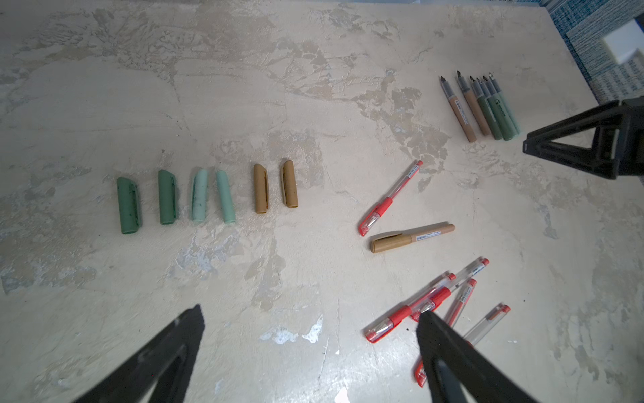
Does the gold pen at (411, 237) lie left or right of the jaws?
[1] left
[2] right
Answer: [2] right
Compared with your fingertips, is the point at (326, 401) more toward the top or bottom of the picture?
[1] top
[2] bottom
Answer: [2] bottom
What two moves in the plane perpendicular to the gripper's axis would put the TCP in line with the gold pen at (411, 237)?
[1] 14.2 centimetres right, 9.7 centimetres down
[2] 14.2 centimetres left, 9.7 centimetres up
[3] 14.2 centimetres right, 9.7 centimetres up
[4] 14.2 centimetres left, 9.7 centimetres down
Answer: [1] 14.2 centimetres right, 9.7 centimetres down
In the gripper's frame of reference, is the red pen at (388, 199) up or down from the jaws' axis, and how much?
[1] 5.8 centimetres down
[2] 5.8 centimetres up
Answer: [1] 5.8 centimetres down
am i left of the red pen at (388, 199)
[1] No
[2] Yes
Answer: [2] Yes
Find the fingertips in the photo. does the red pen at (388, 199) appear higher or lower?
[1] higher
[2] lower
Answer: [1] higher
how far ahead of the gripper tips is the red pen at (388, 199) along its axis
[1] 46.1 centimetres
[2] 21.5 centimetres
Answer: [2] 21.5 centimetres
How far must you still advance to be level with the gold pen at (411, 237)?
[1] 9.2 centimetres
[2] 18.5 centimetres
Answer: [2] 18.5 centimetres
